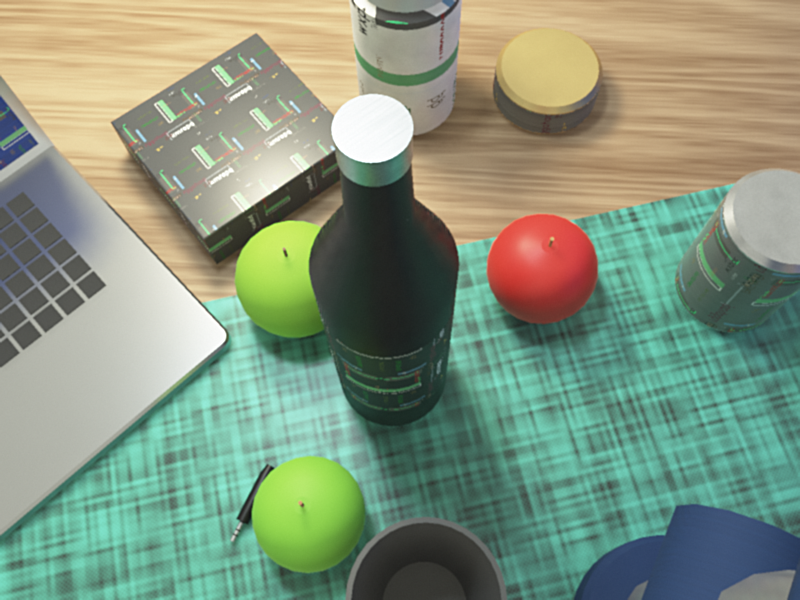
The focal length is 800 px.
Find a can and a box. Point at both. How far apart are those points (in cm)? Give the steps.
Can: at (547, 80), depth ≈ 62.8 cm
Box: at (234, 145), depth ≈ 60.0 cm
Gap in the image plane ≈ 24.7 cm
Depth gap = 62.8 - 60.0 = 2.8 cm
Straight-line distance = √(gap in the image plane² + depth gap²) = √(24.7² + 2.8²) = 24.9 cm
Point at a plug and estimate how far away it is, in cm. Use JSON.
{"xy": [248, 502], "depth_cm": 53.0}
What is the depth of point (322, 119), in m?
0.61
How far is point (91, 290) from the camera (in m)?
0.59
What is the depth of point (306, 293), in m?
0.52
